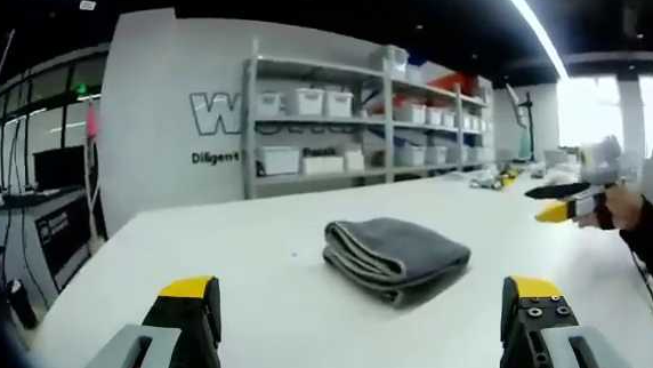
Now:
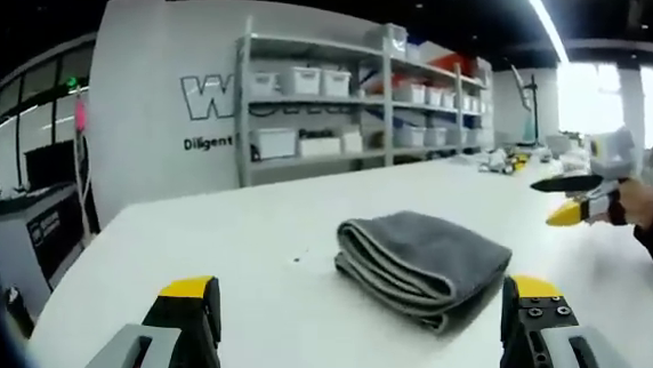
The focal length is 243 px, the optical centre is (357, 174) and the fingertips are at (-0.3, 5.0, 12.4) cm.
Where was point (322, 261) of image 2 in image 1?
[314, 255]
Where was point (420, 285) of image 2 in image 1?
[382, 267]
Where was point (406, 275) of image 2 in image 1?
[372, 260]
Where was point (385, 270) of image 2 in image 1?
[358, 257]
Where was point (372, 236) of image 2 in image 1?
[351, 233]
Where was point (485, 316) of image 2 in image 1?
[443, 298]
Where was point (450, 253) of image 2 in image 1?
[410, 245]
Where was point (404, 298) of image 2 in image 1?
[369, 277]
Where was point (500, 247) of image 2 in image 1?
[458, 245]
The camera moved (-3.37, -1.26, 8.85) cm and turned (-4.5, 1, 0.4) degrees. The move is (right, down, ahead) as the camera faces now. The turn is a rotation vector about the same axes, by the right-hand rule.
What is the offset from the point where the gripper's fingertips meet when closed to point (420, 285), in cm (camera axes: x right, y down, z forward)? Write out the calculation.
Same point in image 1: (382, 267)
Lens distortion: too large to triangulate
Depth by eye ≈ 20.7 cm
Right of the camera ≈ 5.9 cm
Down from the camera ≈ 10.4 cm
From the fingertips = (right, down, depth) - fingertips = (5.9, 10.4, 20.7) - (-0.3, 5.0, 12.4) = (6.2, 5.4, 8.3) cm
Would closing now pinch that exact spot? no
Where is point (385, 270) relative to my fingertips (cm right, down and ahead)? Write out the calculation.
Same point in image 1: (358, 257)
Lens distortion: small
Corrected for the turn = (358, 257) rotated by (4.5, -1, -0.4) degrees = (354, 236)
Disparity in y = 236 - 270 = -34 px
Pixels from centre = 236 - 174 = 62 px
Depth = (focal length * move down - pixels from centre * move ahead) / disparity = (243 * (-1.26) - 62 * 8.85) / (-34) = (-306.18 - 548.7) / (-34) = -854.88 / (-34) = 25.1 cm
Right of the camera ≈ 3.0 cm
Down from the camera ≈ 10.5 cm
From the fingertips = (right, down, depth) - fingertips = (3.0, 10.5, 25.1) - (-0.3, 5.0, 12.4) = (3.3, 5.5, 12.7) cm
Would closing now pinch that exact spot? no
